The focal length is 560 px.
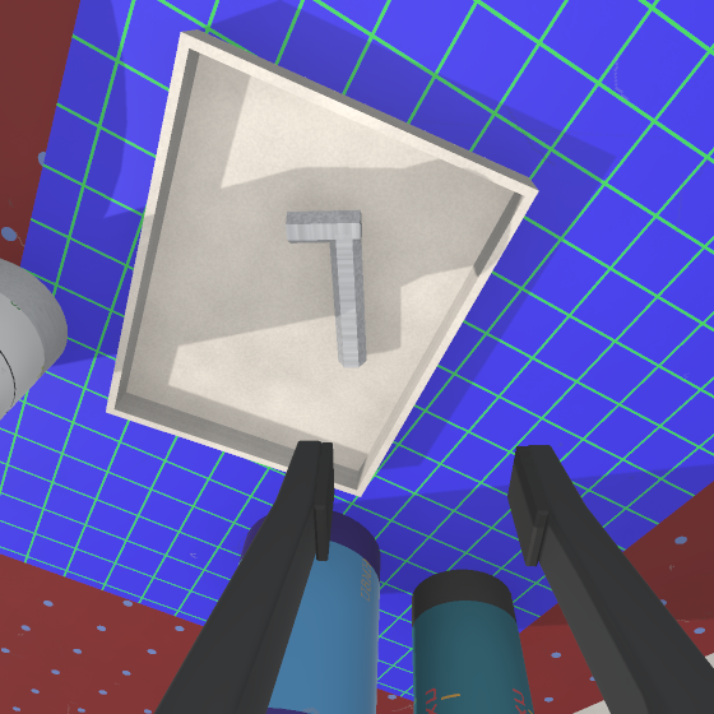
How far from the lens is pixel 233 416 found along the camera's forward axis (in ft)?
0.658

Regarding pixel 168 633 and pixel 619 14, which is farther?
pixel 168 633

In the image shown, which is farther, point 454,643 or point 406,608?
point 406,608

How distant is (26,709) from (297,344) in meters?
0.317

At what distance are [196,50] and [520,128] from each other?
0.270 feet

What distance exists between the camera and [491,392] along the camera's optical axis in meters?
0.192

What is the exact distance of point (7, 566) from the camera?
0.262 meters

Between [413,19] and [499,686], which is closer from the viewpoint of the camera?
[413,19]

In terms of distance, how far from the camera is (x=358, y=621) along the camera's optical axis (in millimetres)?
196

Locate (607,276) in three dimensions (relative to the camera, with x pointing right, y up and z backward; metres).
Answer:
(0.074, 0.024, -0.167)

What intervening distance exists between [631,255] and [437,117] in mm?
69

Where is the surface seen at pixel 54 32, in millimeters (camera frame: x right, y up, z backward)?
(-77, 82, -142)

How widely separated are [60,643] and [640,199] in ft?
1.091

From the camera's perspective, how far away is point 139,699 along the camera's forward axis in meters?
0.320

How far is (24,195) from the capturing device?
166 mm

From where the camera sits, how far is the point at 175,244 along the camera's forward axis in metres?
0.167

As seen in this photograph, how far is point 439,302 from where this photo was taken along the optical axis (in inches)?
6.76
